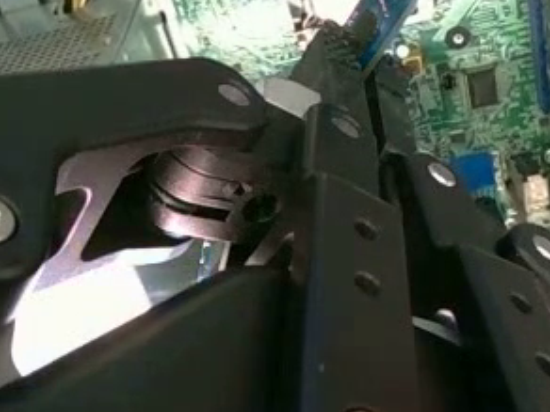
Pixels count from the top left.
In the depth comparison of point 392,286 and point 518,249, the closer one is point 392,286.
Along the camera's viewing axis, point 142,192 is eleven centimetres out.
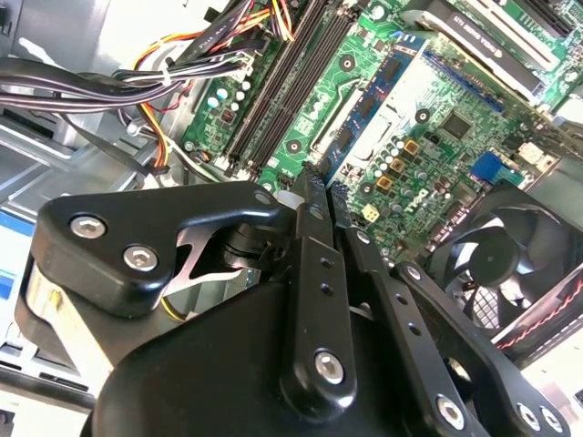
Along the camera's viewing axis, point 91,304 is seven centimetres out.
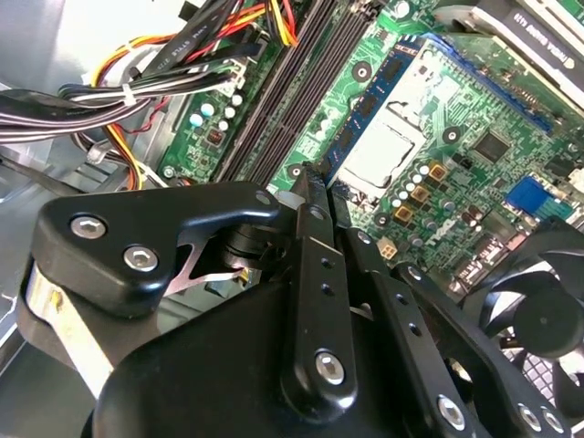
Along the camera's viewing axis, the socketed processor at 383,151 is twenty-three centimetres out.
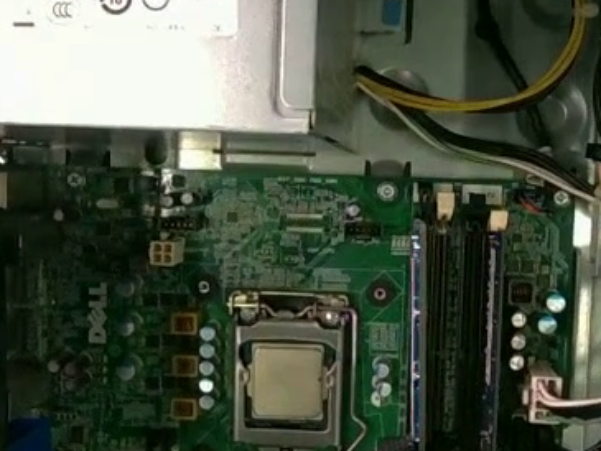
Along the camera's viewing axis, point 244,188 is twenty-eight centimetres out.
